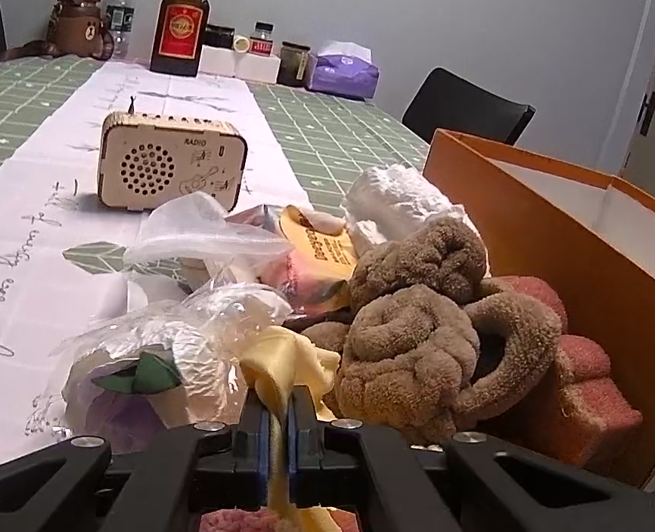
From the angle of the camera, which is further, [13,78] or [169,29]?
[169,29]

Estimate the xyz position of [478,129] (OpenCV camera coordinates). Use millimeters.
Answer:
(267, -237, 948)

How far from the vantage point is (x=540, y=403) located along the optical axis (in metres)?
0.23

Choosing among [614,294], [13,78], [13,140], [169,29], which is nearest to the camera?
[614,294]

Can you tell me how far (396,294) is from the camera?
0.27 metres

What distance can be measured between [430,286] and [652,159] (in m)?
2.99

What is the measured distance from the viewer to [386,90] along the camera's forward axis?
53.28 inches

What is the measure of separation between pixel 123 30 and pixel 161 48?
168 millimetres

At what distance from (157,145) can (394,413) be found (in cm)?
28.9

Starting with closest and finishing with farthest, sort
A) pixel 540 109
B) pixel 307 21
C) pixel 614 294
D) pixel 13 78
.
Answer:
pixel 614 294 → pixel 13 78 → pixel 307 21 → pixel 540 109

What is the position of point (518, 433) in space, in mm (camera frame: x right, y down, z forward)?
(89, 77, 242)

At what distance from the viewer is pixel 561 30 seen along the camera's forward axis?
4.521 feet

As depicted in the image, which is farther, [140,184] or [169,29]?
[169,29]

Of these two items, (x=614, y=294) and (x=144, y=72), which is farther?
(x=144, y=72)

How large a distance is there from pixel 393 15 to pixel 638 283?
1.20 m

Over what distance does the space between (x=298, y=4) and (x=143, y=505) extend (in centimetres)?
129.9

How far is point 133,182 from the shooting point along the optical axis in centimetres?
42.2

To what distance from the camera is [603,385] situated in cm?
22.8

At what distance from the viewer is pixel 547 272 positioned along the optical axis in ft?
0.99

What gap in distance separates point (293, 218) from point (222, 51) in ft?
2.97

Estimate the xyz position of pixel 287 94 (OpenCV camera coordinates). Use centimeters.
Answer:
(-7.7, -34.5, 110.3)

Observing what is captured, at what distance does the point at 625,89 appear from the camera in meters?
1.50

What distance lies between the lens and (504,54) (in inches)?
54.25
